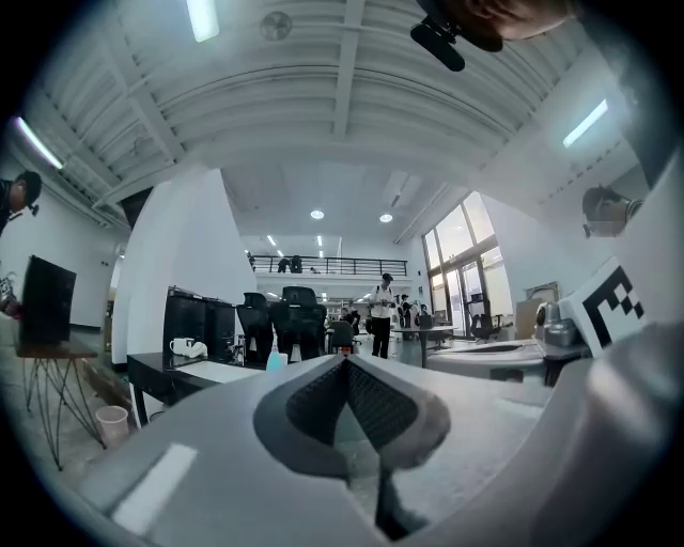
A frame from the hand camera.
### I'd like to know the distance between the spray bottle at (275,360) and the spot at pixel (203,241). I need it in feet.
roughly 7.9 ft

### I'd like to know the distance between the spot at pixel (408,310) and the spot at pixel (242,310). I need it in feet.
roughly 16.8 ft

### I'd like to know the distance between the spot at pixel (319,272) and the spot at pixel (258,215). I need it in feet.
roughly 12.1 ft

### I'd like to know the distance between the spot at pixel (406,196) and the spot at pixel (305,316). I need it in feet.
roughly 17.8 ft

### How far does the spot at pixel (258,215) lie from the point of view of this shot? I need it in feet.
roughly 20.5 ft

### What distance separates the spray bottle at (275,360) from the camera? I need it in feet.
roughly 2.2 ft

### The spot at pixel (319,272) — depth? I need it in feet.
roughly 21.0 ft

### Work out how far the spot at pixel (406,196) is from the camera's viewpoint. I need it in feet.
roughly 16.5 ft

